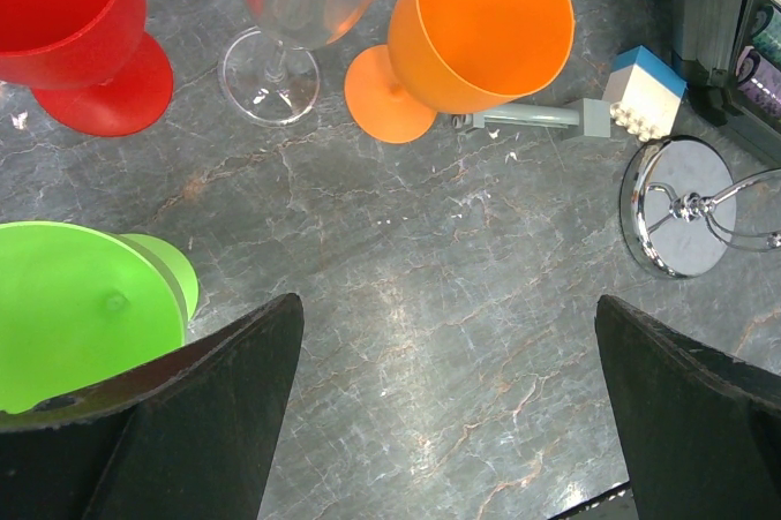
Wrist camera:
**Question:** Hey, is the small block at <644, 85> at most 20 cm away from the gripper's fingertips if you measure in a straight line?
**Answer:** No

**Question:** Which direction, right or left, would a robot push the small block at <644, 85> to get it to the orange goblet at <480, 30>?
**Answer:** Left

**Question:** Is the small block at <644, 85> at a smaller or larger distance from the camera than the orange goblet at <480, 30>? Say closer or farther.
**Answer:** Farther

